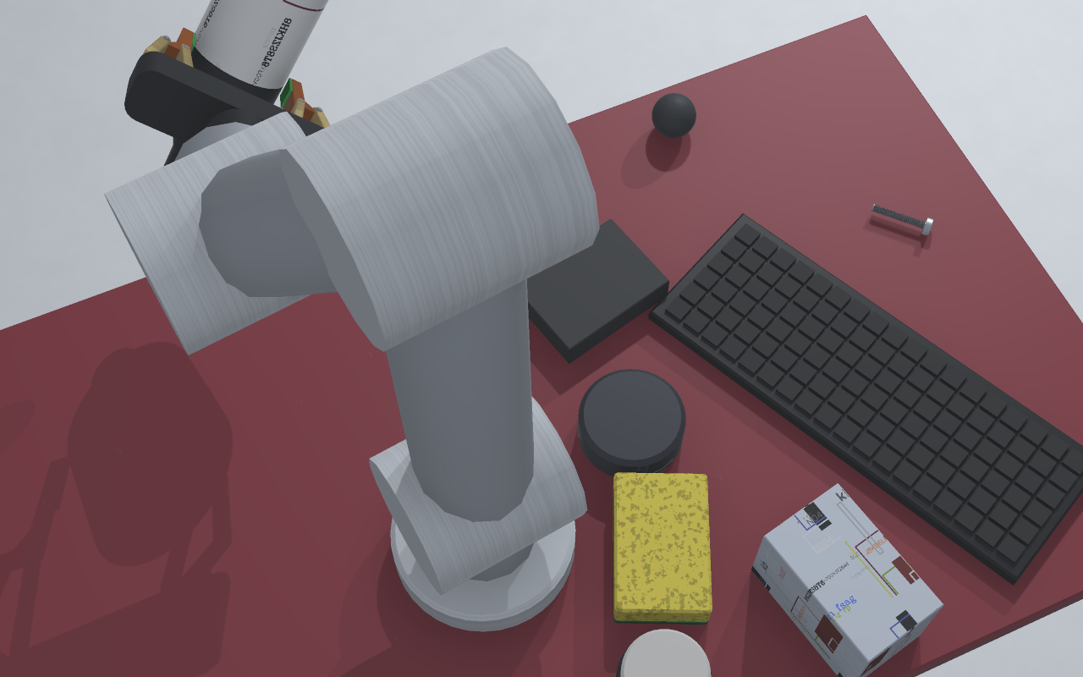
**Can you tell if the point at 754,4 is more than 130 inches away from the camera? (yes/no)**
no

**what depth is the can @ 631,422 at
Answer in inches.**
44.5 inches

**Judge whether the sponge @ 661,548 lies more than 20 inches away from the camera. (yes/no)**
yes

